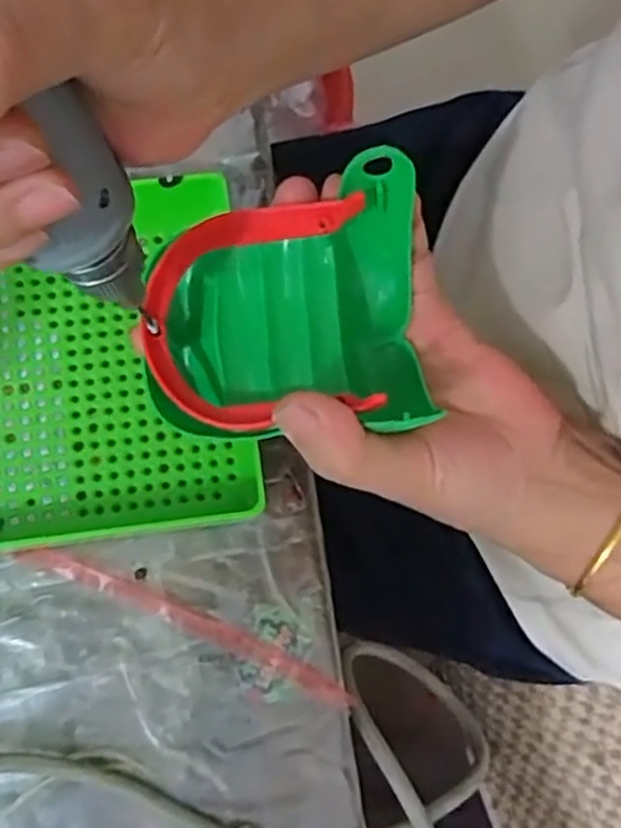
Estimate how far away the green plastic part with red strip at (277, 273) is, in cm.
25.8
